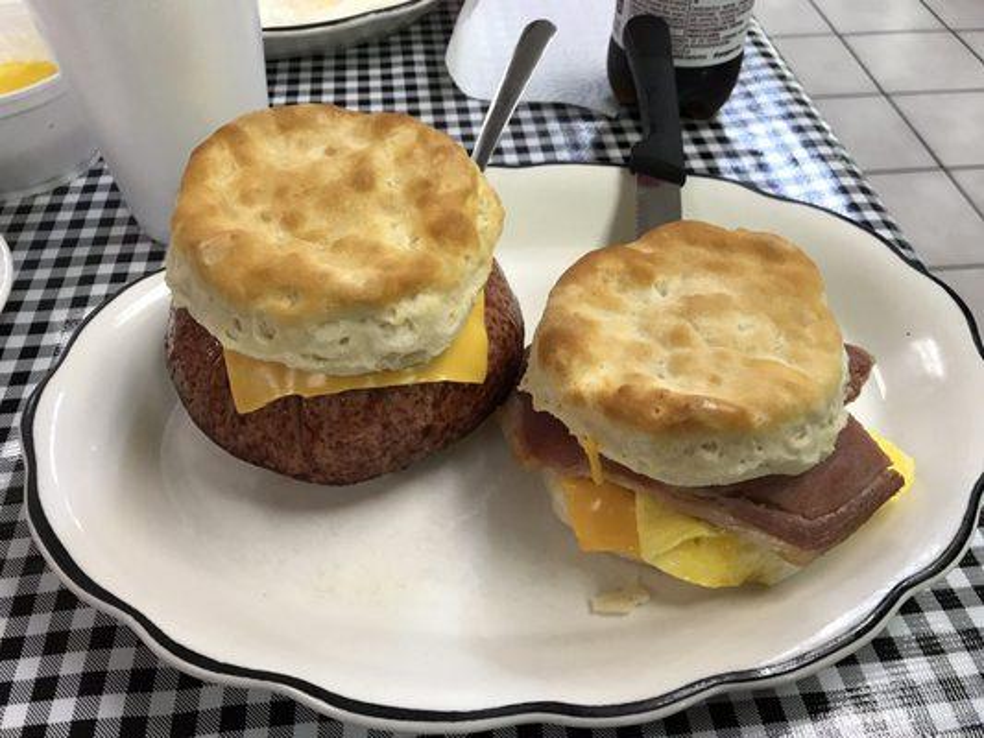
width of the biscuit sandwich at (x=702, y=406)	11.3 cm
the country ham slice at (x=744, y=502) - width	6.6 cm
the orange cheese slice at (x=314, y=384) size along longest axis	8.4 cm
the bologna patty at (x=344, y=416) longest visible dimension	10.5 cm
